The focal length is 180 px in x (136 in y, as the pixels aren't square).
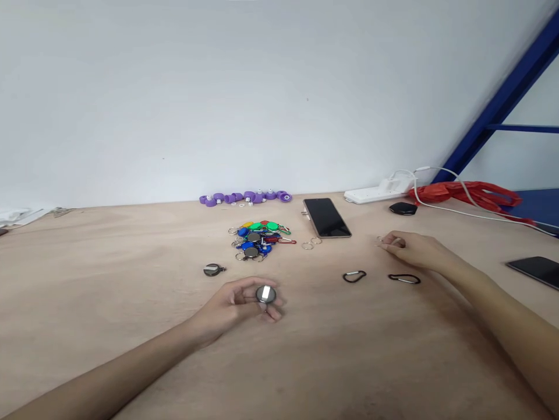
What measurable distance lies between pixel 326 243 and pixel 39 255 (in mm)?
685

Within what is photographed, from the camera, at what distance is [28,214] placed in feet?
1.64

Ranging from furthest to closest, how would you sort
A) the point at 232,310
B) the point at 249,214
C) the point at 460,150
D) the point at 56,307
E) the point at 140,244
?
the point at 460,150 → the point at 249,214 → the point at 140,244 → the point at 56,307 → the point at 232,310

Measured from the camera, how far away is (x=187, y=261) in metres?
0.36

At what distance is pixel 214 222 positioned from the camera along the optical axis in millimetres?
494

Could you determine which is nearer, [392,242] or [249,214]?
[392,242]

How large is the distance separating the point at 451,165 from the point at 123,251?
1.01 m

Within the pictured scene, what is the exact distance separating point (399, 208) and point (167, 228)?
2.164ft

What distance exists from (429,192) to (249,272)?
0.54 metres

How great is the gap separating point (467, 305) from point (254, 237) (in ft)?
1.17

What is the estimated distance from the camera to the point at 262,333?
0.850 feet

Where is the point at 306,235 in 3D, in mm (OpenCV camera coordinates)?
(60, 82, 469)

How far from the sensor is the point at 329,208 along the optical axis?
1.750 ft

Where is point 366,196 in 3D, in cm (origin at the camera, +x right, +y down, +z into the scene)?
(26.6, -5.6, 64.0)

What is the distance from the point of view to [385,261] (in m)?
0.41

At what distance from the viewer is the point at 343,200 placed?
646 mm

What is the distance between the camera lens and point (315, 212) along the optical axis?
0.52 metres

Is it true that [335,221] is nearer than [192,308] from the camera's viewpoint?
No

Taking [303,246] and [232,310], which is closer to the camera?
[232,310]

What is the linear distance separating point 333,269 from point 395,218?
0.29 m

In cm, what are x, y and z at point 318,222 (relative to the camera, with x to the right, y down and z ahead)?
(9.3, 4.2, 49.0)

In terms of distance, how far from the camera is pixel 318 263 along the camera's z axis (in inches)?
15.33

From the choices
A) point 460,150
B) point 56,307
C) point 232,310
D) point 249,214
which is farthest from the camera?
point 460,150
